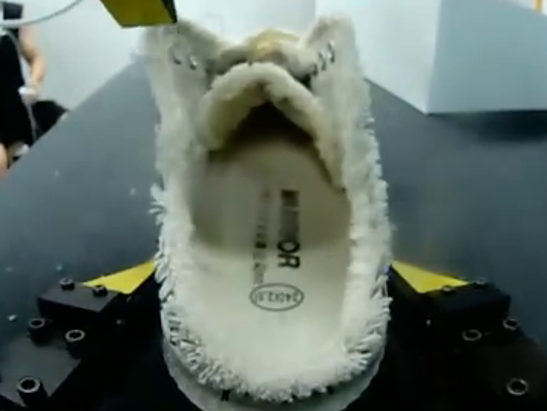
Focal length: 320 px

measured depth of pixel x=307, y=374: 7.7cm
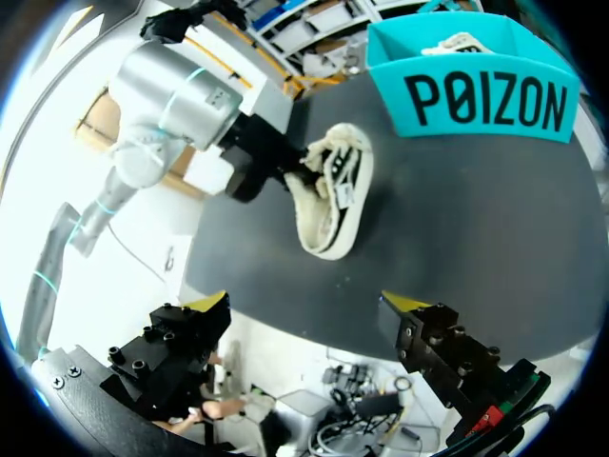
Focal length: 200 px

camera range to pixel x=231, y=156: 24.5cm
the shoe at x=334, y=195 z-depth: 27.3cm
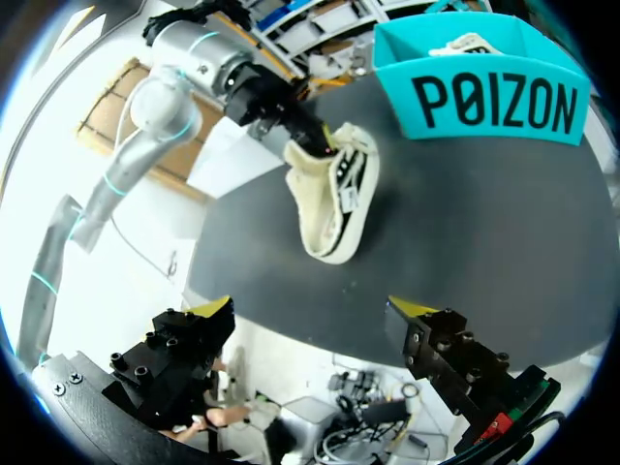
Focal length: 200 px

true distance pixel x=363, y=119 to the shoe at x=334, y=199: 26.6cm
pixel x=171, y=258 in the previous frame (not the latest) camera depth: 121.5cm
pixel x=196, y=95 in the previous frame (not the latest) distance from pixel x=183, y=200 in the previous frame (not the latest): 147.1cm
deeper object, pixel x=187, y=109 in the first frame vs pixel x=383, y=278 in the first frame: pixel x=187, y=109 in the first frame
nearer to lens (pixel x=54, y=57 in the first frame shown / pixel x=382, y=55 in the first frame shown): pixel x=382, y=55 in the first frame shown
